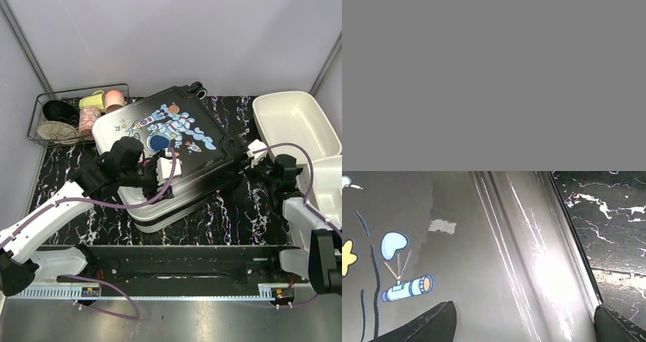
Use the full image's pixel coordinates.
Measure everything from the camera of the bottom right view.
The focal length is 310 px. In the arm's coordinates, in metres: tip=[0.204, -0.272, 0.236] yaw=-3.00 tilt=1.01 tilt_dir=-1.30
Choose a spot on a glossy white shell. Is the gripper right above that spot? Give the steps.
Glossy white shell: pixel (510, 317)
Where the gripper would land: (522, 312)
Gap right in the picture ~ -0.005 m
Gap up in the picture ~ -0.002 m
Picture right, in the arm's axes = (cos(yaw), sin(yaw)) = (cos(-3.00), sin(-3.00)) = (-0.990, -0.141)
Picture up, in the arm's axes = (-sin(yaw), cos(yaw)) = (0.141, -0.990)
Move = gap right * picture right + gap up * picture up = -0.005 * (-0.990, -0.141) + (-0.002) * (0.141, -0.990) = (0.005, 0.003) m
New position = tip + move = (0.204, -0.272) + (0.005, 0.003) = (0.209, -0.269) m
Length of the move = sqrt(0.005**2 + 0.003**2) = 0.006 m
Lined up (within 0.02 m)? 0.006 < 0.02, so yes
